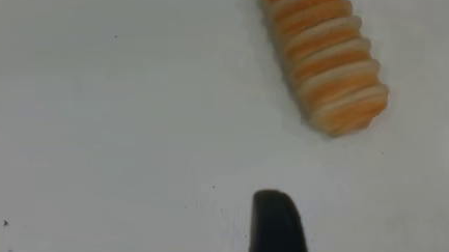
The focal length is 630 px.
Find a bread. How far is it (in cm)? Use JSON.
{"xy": [323, 40], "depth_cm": 46.3}
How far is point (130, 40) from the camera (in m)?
0.506
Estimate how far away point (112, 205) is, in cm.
46.6
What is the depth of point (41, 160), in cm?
47.6
